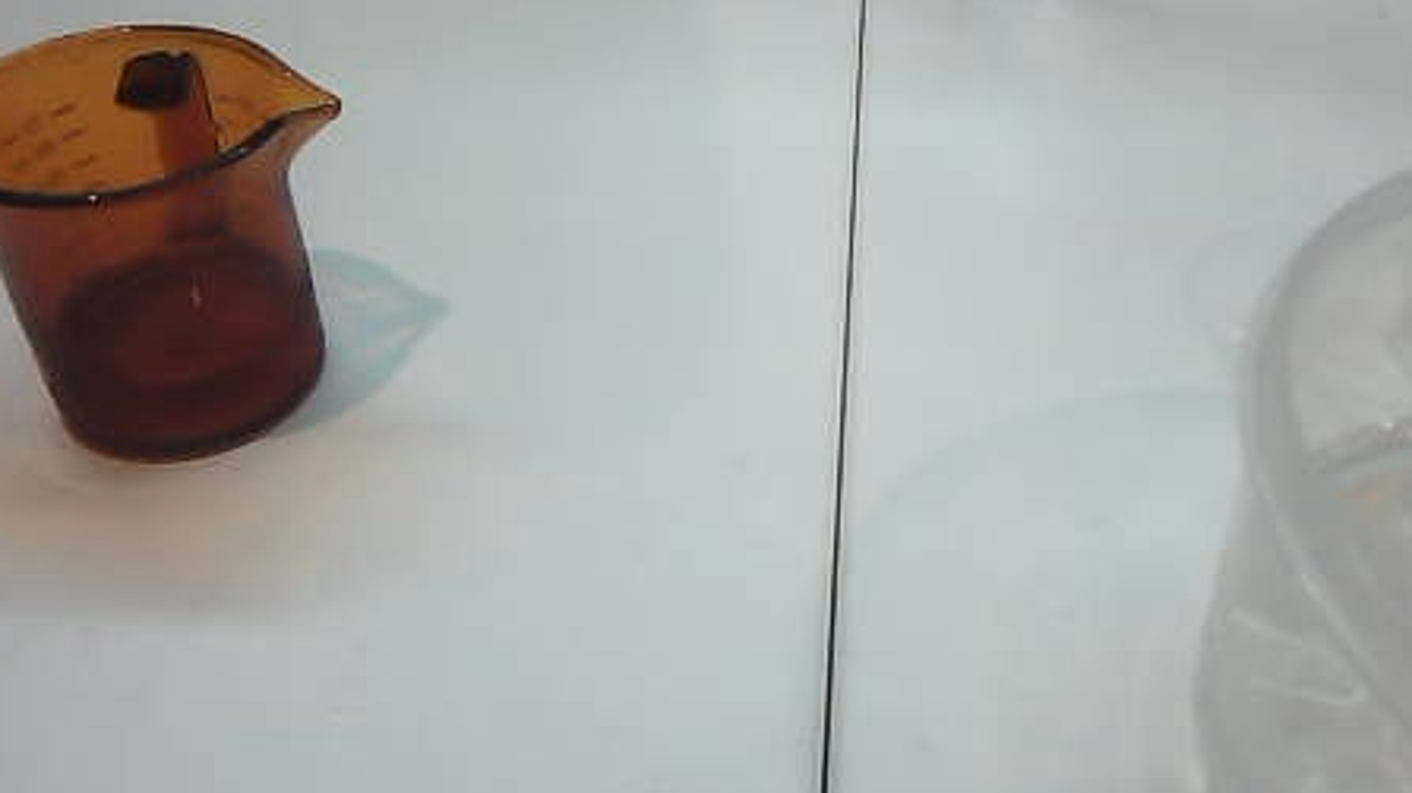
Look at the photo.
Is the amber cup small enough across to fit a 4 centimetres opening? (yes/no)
no
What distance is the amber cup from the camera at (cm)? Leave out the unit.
23.8
